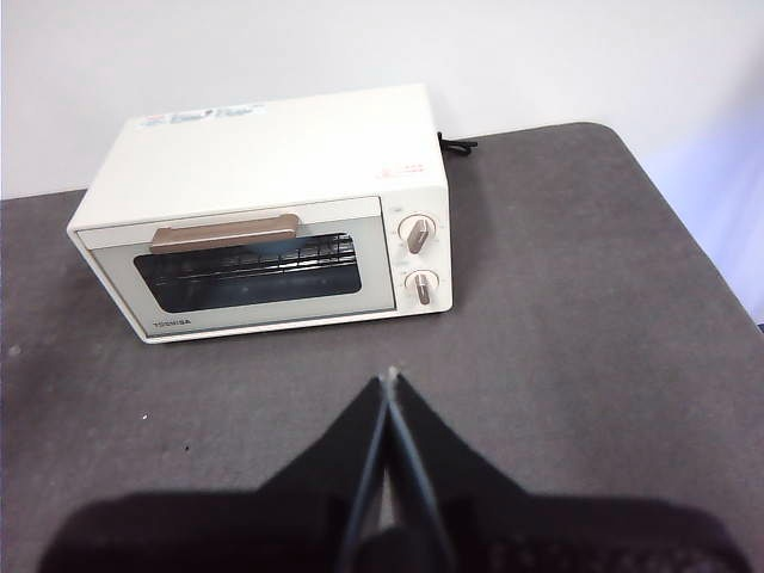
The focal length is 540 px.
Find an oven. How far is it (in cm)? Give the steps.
Pixel: (262, 202)
Edge pixels: (71, 238), (448, 197)
Apparent size = sqrt((448 - 71)**2 + (238 - 197)**2) = 379 px
Actual size ~ 35.6 cm
Depth = focal length * actual size / apparent size = 540 * 35.6 / 379 = 50.7 cm
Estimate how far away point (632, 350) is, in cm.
59.6
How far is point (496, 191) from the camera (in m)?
0.816
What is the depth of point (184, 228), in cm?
50.3
